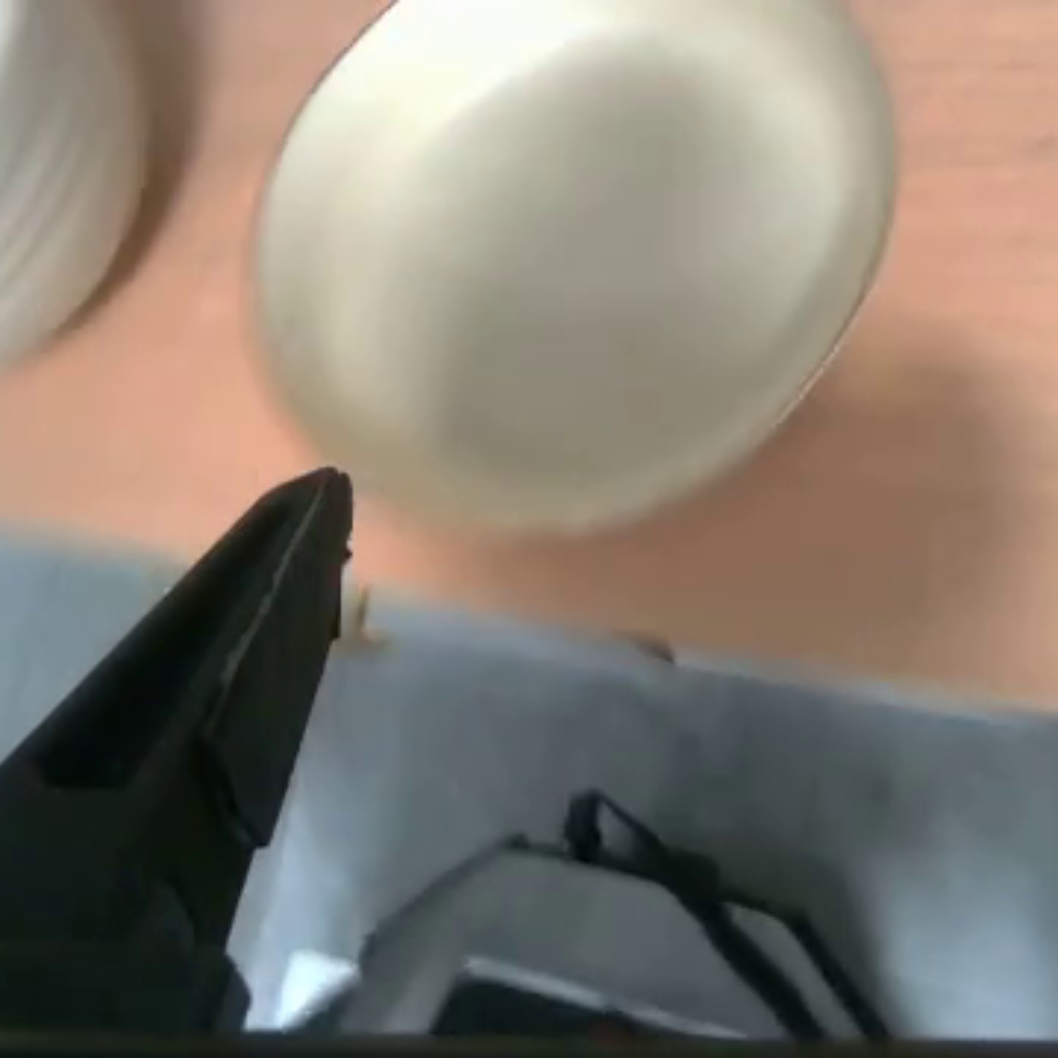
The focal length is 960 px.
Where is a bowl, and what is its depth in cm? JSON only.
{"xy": [577, 207], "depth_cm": 25.3}
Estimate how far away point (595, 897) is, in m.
0.758
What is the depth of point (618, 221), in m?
0.248
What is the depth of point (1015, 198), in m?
0.224
